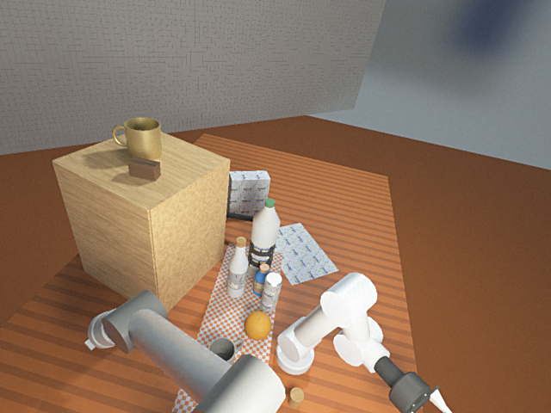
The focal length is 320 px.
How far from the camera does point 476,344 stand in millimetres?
2152

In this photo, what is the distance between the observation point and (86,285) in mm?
1013

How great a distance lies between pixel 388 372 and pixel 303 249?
64.8cm

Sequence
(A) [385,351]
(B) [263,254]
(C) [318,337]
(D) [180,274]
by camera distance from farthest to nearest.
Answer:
1. (B) [263,254]
2. (D) [180,274]
3. (C) [318,337]
4. (A) [385,351]

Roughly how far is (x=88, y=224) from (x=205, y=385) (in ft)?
2.105

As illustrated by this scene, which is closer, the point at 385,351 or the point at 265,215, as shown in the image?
the point at 385,351

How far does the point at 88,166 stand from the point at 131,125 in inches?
6.28

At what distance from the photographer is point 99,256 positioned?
0.947m

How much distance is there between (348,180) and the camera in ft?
5.936

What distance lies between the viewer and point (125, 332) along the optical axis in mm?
598

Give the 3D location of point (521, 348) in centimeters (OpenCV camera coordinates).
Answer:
(167.0, 96.8, 217.8)

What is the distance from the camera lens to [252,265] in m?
1.107

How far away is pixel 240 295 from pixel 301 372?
0.308 m

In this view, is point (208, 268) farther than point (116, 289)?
Yes

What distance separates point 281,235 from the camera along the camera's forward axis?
1.345 meters

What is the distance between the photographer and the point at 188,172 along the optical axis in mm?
865

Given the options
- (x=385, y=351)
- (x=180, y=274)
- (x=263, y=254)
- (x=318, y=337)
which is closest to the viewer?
(x=385, y=351)

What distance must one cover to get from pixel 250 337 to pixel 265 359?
0.234 ft

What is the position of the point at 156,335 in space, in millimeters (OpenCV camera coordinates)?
(-204, 221, 550)

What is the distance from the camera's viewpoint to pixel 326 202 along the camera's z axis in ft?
5.231

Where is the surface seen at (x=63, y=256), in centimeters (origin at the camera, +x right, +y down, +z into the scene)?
(-147.1, 34.9, 222.2)

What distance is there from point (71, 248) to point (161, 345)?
2.177 meters
